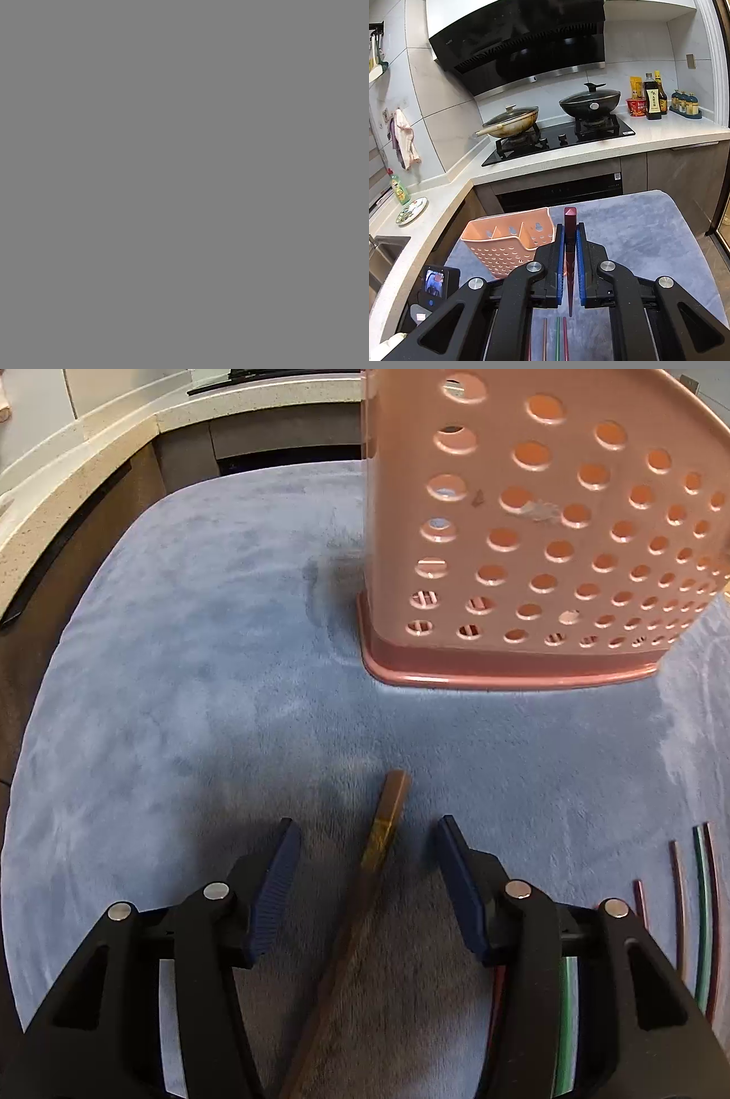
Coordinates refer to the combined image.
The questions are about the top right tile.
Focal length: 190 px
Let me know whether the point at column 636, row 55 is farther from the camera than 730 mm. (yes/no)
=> Yes.
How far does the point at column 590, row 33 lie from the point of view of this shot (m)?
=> 0.761 m.
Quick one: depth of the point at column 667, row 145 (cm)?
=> 65.4 cm.
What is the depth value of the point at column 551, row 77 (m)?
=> 1.048 m.
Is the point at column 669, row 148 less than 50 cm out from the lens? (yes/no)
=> No.
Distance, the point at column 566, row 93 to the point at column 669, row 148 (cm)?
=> 75.8 cm.
